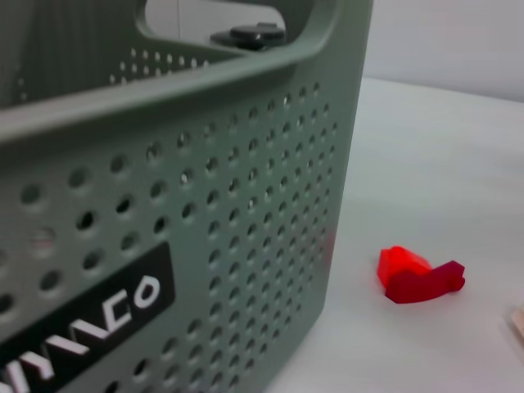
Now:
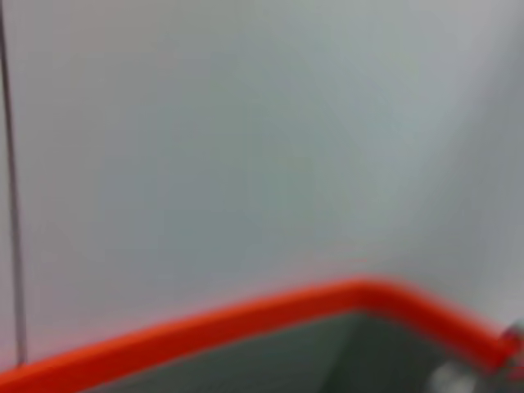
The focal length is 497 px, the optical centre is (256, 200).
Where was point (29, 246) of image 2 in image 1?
out of view
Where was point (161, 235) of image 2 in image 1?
out of view
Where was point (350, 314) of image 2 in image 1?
out of view
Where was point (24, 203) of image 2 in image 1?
out of view
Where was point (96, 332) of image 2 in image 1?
out of view
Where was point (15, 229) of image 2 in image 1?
out of view
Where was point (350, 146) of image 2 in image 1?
out of view
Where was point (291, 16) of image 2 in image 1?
out of view
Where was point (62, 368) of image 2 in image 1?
out of view
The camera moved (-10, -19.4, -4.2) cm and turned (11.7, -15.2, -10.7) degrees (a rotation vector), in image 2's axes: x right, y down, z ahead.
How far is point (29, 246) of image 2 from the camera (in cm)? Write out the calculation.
Match in image 1: out of view, so can't triangulate
Depth ≈ 26.5 cm
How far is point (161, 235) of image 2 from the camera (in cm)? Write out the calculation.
Match in image 1: out of view, so can't triangulate
Depth ≈ 31.0 cm
